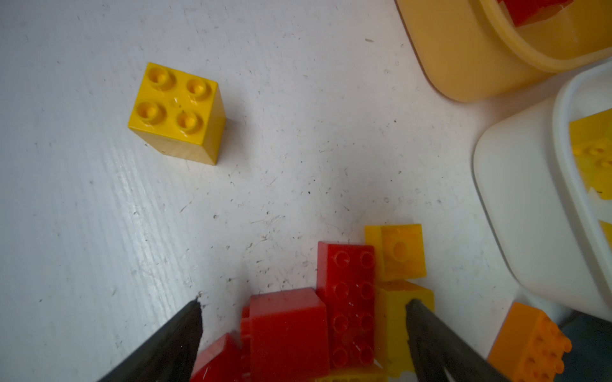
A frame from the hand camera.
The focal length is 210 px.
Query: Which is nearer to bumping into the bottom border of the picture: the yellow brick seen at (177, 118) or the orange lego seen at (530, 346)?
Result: the orange lego
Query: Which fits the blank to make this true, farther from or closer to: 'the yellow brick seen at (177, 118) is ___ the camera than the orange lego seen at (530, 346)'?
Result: closer to
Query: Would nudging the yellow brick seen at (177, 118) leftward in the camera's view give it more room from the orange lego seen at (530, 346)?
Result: yes
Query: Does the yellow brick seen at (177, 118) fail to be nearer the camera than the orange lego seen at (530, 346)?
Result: no
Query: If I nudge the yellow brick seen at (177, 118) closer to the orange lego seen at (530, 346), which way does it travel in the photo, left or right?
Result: right
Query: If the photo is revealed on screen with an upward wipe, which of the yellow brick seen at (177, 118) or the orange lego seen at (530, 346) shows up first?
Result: the orange lego
